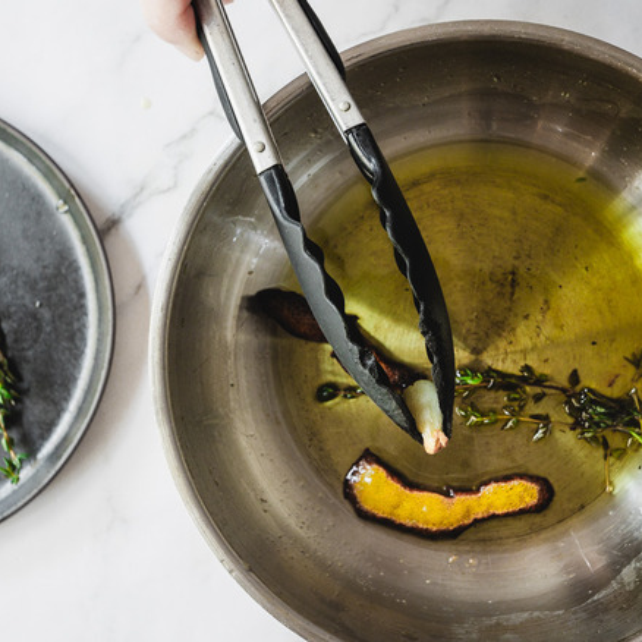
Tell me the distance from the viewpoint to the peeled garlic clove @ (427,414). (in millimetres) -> It's roughly 338 millimetres from the lens.
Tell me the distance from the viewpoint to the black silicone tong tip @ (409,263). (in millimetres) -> It's roughly 292 millimetres from the lens.
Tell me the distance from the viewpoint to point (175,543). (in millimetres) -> It's roughly 389 millimetres from the lens.
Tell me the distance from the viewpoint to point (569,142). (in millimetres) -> It's roughly 371 millimetres from the lens.
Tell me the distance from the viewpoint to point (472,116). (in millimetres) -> It's roughly 370 millimetres from the lens.
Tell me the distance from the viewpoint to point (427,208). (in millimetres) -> It's roughly 384 millimetres from the lens.
